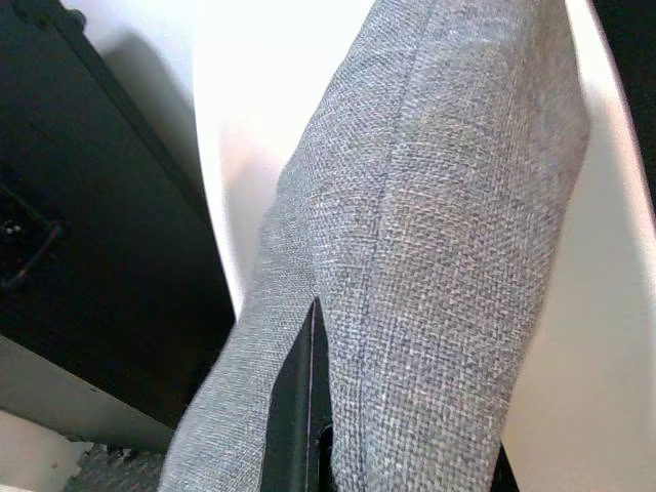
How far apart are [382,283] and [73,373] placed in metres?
0.500

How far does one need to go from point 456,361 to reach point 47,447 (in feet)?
3.345

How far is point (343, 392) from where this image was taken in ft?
0.215

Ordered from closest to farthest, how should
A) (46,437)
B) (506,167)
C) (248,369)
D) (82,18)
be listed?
(506,167)
(248,369)
(82,18)
(46,437)

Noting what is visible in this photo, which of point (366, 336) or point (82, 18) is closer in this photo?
point (366, 336)

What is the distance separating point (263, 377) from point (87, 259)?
17.28 inches

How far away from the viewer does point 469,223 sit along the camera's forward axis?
74 millimetres

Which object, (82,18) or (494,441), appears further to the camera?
(82,18)

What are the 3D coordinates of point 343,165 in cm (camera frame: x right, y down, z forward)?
(0.3, -1.7, 9.2)

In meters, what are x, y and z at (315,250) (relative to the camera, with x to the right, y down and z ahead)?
(-0.003, 0.002, 0.089)

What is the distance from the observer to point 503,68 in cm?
9.4

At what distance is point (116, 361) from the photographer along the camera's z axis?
0.513 metres

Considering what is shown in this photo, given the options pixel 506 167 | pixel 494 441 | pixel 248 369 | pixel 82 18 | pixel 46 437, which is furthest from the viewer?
pixel 46 437

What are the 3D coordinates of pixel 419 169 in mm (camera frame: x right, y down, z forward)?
(17, -14, 79)

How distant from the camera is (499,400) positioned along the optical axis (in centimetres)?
6.3

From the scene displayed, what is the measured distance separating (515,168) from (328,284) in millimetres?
44

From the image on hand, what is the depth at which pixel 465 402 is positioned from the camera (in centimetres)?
6.1

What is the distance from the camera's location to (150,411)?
570mm

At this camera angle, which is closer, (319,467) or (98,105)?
(319,467)

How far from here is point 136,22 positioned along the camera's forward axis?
0.531m

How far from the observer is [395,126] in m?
0.088

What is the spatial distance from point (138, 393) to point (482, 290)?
0.587 metres

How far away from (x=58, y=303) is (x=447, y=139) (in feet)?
1.574
